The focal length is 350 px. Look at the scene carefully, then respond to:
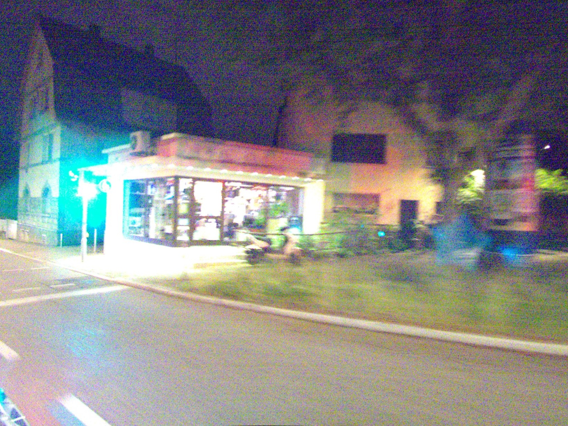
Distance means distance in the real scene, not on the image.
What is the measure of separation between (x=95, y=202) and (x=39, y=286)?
13596mm

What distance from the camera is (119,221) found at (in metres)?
13.6

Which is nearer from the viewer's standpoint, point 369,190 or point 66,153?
point 369,190

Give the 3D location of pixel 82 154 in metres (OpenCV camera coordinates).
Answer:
(-11.34, -3.18, 19.52)

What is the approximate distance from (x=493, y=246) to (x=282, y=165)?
23.2ft

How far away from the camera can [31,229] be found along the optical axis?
72.0ft

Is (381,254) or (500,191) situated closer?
(500,191)

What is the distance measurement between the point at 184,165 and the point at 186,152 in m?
1.40

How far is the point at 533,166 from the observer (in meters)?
9.59

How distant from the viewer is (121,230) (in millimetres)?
13443

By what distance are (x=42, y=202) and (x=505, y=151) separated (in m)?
23.4

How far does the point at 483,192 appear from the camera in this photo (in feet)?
49.7

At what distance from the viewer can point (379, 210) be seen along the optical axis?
15664 mm

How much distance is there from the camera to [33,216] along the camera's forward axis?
21845 millimetres

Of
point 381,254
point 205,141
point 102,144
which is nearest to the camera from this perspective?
point 205,141

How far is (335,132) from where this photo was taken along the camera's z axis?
7979 mm

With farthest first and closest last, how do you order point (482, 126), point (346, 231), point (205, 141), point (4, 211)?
point (4, 211), point (482, 126), point (346, 231), point (205, 141)

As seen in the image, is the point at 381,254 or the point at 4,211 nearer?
the point at 381,254

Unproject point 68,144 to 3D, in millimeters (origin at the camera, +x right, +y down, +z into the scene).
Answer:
(-11830, -3657, 18964)

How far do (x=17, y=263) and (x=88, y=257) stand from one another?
227 cm

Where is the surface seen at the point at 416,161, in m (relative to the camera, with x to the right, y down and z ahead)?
(5.73, -2.16, 15.58)

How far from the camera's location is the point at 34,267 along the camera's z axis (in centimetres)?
1155

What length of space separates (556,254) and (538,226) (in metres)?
3.78
